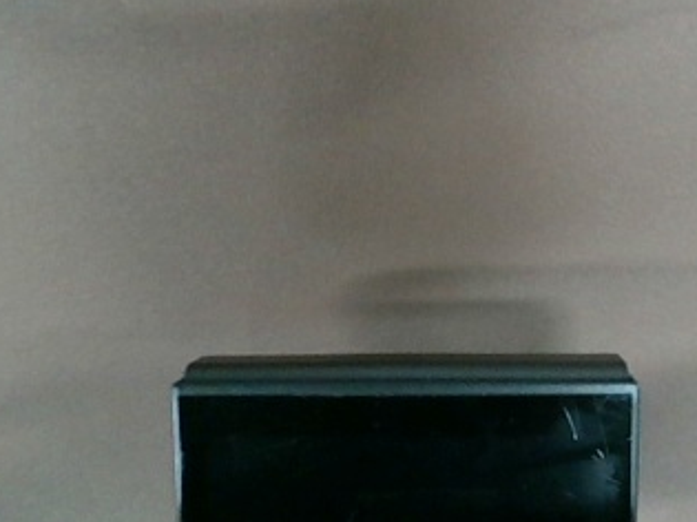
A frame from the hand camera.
1. From this vantage point, how far off is the spot at (363, 288)?
Approx. 16.5 cm.
2. From this vantage point, how far off is the phone at (406, 489)?
Approx. 13.1 cm.
3. From this vantage point, how far off is the spot at (547, 34)?
Approx. 14.0 cm.
4. From this vantage point, how far off is the spot at (483, 257)?
Approx. 15.9 cm.
5. From this vantage point, how far off is the spot at (518, 193)?
Approx. 15.2 cm.
6. From this vantage point, how far off is the spot at (259, 87)?
Approx. 15.0 cm.
7. What distance is there between the phone at (406, 489) and the spot at (587, 483)?
Approx. 2.8 cm.
